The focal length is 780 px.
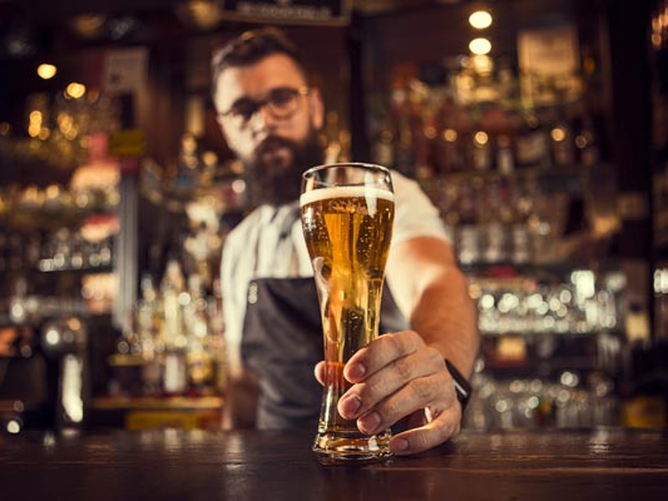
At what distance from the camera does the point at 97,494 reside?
53cm

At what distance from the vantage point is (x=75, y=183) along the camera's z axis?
435cm

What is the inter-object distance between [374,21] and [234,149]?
1921mm

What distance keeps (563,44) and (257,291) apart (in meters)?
2.52

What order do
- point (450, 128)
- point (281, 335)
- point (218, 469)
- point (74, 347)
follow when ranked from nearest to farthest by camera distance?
1. point (218, 469)
2. point (281, 335)
3. point (74, 347)
4. point (450, 128)

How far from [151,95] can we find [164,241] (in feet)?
2.53

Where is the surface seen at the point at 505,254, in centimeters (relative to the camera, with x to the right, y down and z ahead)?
(79, 2, 359)

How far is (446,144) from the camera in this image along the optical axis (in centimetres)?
383

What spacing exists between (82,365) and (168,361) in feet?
1.37

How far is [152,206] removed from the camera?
4.13m

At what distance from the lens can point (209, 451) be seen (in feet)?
2.67

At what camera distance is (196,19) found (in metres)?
5.02

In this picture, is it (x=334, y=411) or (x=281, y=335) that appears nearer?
(x=334, y=411)

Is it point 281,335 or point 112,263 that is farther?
point 112,263

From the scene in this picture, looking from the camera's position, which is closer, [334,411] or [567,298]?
[334,411]

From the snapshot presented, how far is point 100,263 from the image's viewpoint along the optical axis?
4140 millimetres

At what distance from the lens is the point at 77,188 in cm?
428

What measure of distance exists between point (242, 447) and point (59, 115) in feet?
13.4

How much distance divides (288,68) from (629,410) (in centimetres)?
214

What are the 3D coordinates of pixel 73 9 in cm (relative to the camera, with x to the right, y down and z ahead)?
(-140, -129, 419)

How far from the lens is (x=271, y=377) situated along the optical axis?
1.75 meters

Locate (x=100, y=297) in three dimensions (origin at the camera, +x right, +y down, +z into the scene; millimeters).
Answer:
(-1322, 267, 4430)

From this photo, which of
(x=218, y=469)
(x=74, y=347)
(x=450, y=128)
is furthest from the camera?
(x=450, y=128)
